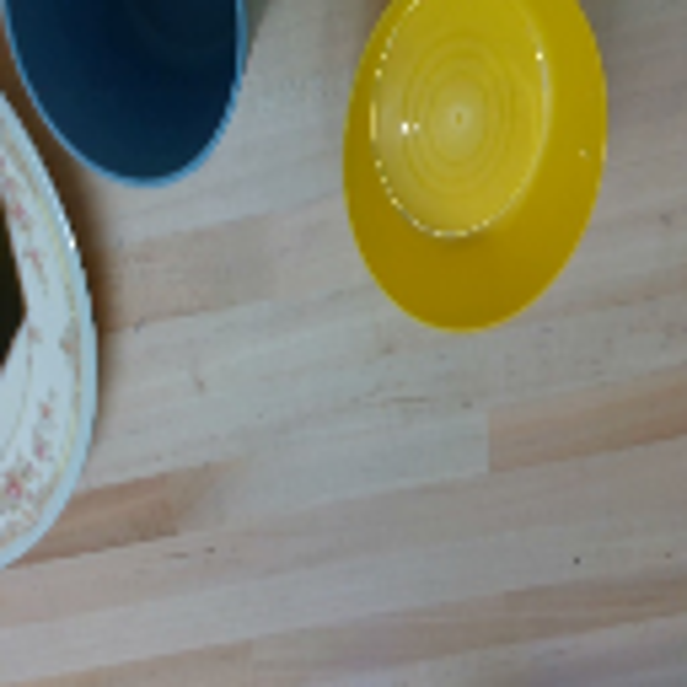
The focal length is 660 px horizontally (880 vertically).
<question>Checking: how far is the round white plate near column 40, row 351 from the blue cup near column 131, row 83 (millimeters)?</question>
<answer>134 mm</answer>
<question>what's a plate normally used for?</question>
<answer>A plate is normally used for holding and serving food.</answer>
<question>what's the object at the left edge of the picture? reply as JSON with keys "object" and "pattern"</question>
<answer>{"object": "plate", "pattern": "floral"}</answer>
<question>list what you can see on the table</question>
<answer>There's a shiny yellow dish, a dark blue cup or bowl, and a white plate with a floral border, all on a wooden surface.</answer>
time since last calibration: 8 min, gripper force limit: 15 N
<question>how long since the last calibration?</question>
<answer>It's been 8 minutes since the last calibration.</answer>
